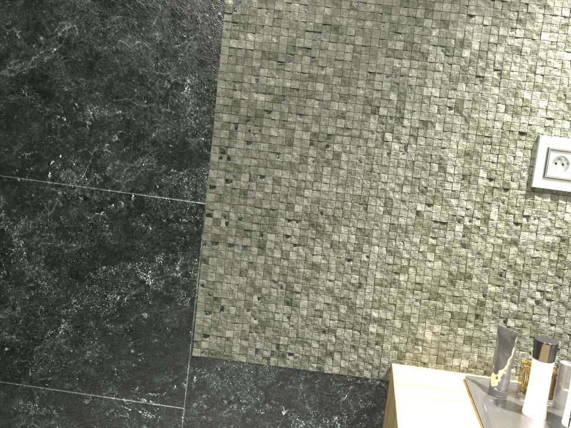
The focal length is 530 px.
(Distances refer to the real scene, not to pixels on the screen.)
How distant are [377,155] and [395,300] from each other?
1.22ft

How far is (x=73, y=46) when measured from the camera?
4.60ft

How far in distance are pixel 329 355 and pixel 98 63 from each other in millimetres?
945

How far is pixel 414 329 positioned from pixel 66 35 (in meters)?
1.15

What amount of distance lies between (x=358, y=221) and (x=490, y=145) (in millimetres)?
381

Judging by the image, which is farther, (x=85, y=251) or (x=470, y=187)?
(x=85, y=251)

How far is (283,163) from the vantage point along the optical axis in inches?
52.8

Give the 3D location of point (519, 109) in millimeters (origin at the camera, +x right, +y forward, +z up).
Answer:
(573, 1233, 258)

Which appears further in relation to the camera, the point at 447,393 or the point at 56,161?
the point at 56,161

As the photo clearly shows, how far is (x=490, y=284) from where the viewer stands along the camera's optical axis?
129 cm

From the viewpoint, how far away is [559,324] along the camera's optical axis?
127 cm

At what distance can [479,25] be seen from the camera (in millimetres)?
1230

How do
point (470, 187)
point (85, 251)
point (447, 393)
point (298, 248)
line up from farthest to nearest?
point (85, 251), point (298, 248), point (470, 187), point (447, 393)

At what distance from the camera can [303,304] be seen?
137cm

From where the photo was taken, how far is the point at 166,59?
4.49 feet

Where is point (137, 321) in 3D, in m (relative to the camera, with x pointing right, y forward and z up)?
(-0.38, 1.45, -0.28)

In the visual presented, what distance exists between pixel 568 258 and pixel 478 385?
39 cm

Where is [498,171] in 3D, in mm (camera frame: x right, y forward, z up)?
(528, 1255, 106)

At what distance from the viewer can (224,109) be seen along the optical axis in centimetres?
136

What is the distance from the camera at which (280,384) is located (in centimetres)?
141

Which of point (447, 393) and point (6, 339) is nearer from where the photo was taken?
point (447, 393)

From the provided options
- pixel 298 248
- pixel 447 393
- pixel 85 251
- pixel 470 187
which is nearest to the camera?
pixel 447 393

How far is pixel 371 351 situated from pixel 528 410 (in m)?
0.40
